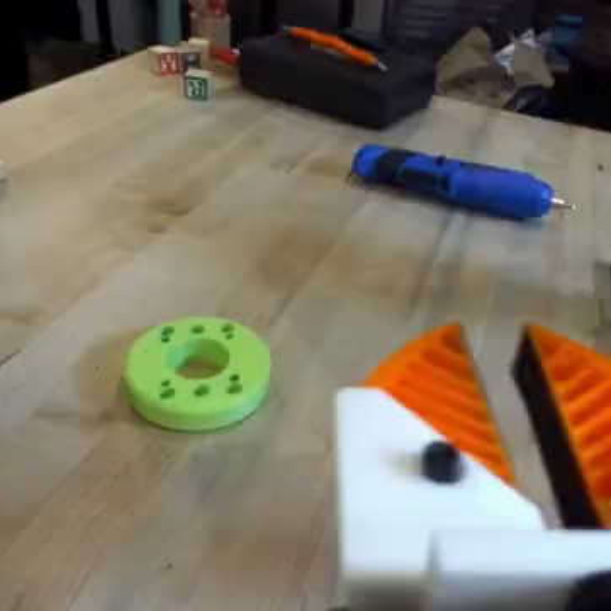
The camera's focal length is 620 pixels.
How far should the jaws open to grab the screwdriver? (Unit: centimetres)
4.5

how long the screwdriver in real life
(Unit: centimetres)
23.4

Please estimate how far the disc at (197,369) lies from the screwdriver at (454,180). (Unit: centimetres)
34.5

